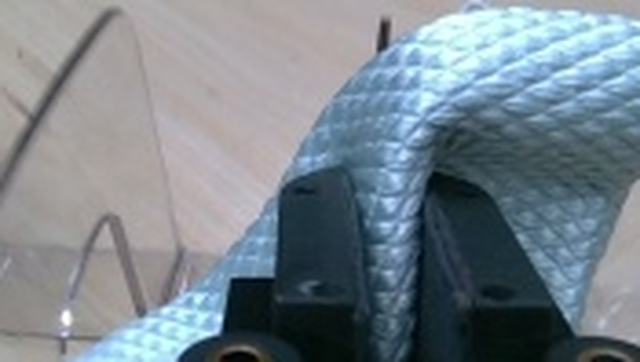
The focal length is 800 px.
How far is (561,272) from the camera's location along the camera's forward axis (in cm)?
10.6

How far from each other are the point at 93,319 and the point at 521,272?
0.835 ft

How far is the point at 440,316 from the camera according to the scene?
0.081 meters

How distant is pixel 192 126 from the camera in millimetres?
397

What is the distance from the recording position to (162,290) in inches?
12.45

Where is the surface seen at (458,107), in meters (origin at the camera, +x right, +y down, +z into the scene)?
(0.016, -0.008, 0.093)

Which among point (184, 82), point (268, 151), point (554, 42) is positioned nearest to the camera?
point (554, 42)

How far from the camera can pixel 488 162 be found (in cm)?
9.9

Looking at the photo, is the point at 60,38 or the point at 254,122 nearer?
the point at 254,122

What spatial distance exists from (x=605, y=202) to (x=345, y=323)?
0.159 ft

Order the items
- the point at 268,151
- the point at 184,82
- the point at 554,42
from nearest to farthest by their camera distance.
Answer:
the point at 554,42, the point at 268,151, the point at 184,82

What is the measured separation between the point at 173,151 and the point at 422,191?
0.983 ft

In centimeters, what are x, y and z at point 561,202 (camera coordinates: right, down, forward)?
(3.1, 0.3, 10.4)

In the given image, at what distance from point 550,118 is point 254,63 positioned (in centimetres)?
35.5

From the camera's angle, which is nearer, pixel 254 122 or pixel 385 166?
pixel 385 166

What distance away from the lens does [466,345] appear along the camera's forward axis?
0.072m

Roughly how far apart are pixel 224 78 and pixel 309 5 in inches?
3.53

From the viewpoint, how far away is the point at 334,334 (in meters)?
0.073

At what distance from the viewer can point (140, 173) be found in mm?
369

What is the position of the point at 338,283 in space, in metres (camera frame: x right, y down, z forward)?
(0.002, 0.010, 0.076)

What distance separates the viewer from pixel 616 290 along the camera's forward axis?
0.315 m

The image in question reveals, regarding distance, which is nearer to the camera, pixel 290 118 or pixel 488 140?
pixel 488 140

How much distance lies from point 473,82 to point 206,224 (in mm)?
263
